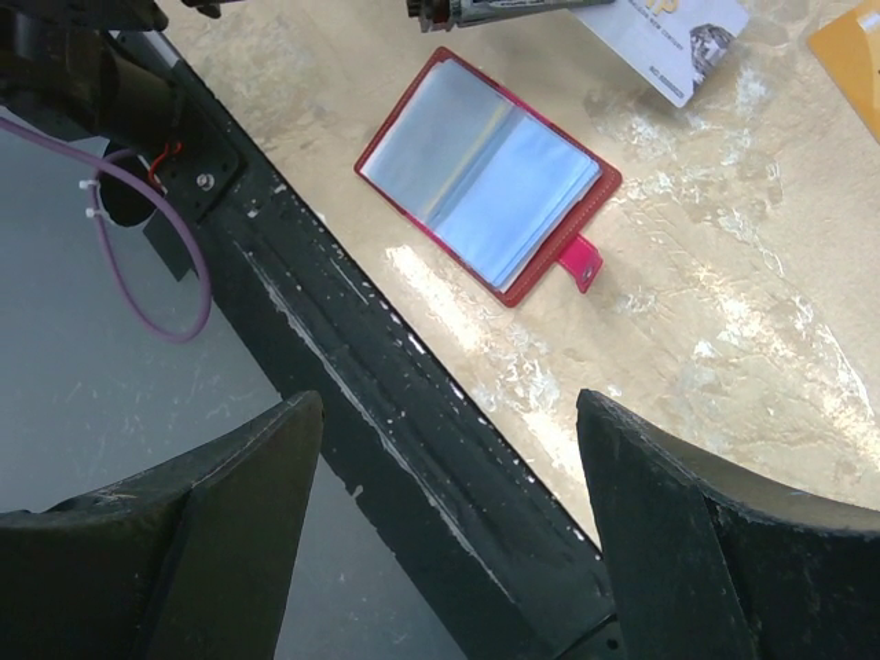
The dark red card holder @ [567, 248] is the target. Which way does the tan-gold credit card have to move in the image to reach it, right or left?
left
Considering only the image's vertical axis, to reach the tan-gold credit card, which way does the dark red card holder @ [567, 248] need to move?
up
